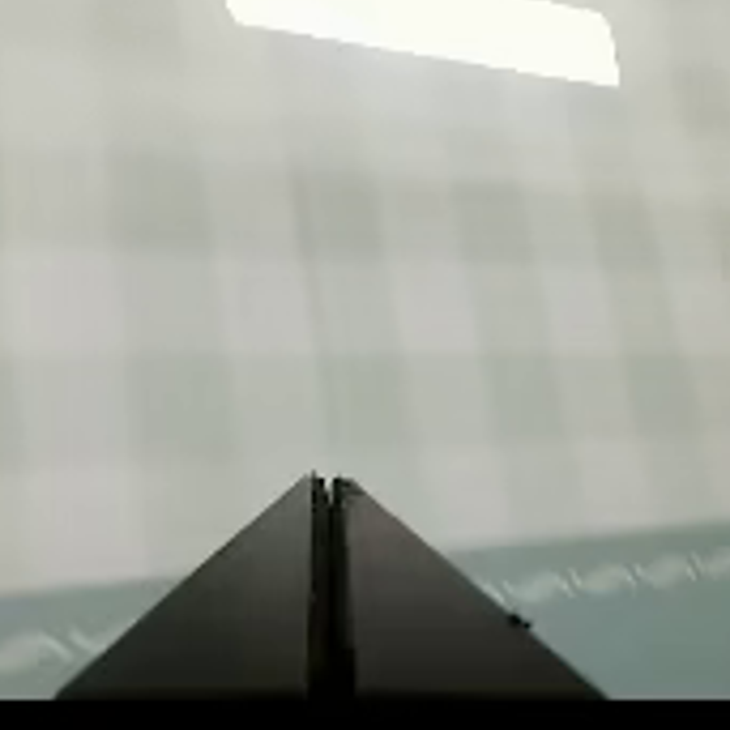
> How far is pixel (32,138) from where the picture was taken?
0.377 metres
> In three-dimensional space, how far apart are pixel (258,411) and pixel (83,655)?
0.107 metres
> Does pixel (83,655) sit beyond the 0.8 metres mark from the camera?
No
